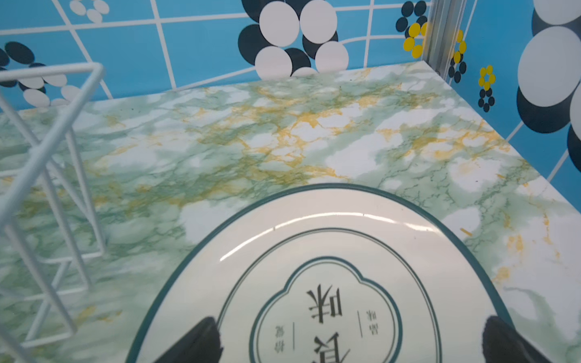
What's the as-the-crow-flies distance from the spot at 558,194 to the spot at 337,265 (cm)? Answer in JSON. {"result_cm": 21.5}
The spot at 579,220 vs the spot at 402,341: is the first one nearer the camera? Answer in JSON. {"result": false}
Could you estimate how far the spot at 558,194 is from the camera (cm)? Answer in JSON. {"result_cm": 19.8}
